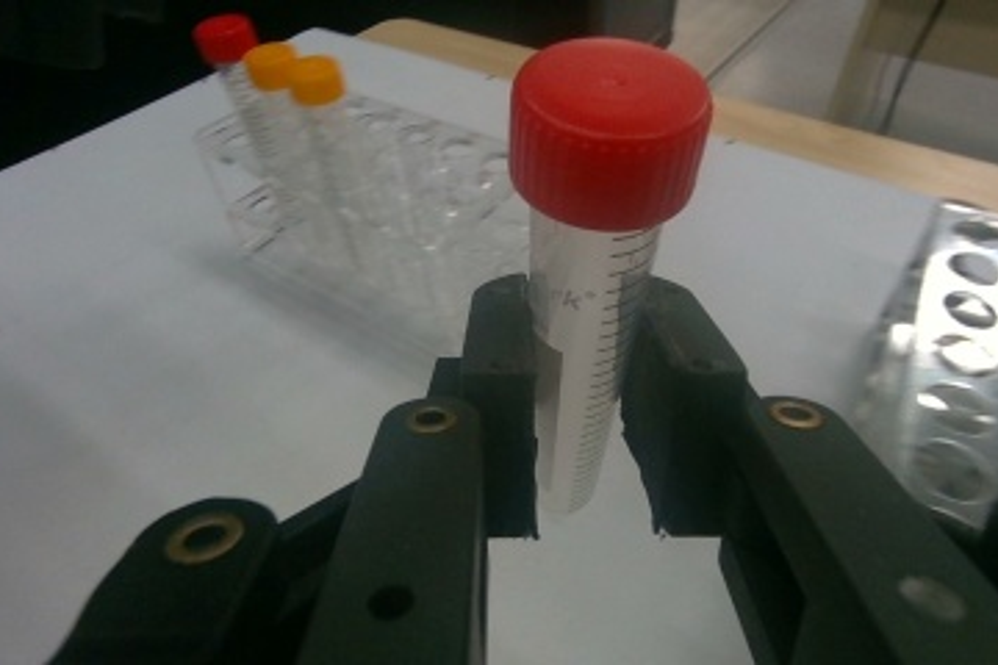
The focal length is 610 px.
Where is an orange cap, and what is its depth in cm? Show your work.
Position in the image: (317, 76)
Endpoints: (289, 80), (342, 80)
Span in pixels = 342 - 289 = 53 px
Real span ≈ 1.9 cm
Depth = focal length * real span / span in pixels = 610 * 1.9 / 53 = 21.9 cm
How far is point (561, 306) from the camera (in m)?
0.075
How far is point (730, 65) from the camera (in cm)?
206.9
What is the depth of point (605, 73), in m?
0.064
